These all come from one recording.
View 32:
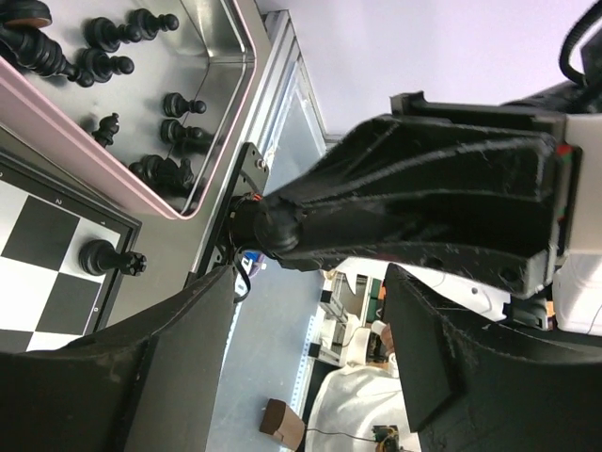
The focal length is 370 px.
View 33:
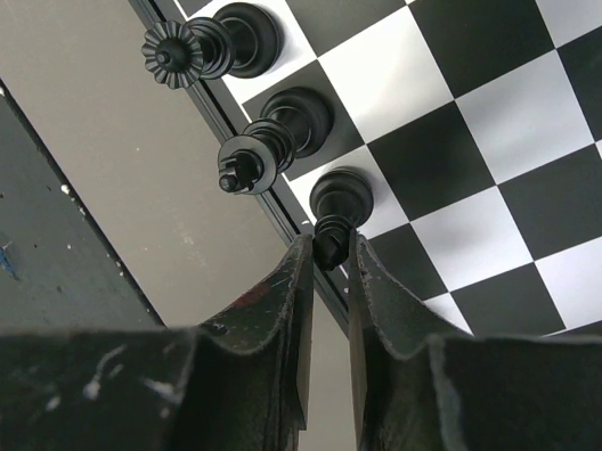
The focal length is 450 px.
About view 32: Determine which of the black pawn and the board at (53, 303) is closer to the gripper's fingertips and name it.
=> the board
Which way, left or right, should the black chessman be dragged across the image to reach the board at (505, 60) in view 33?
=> right
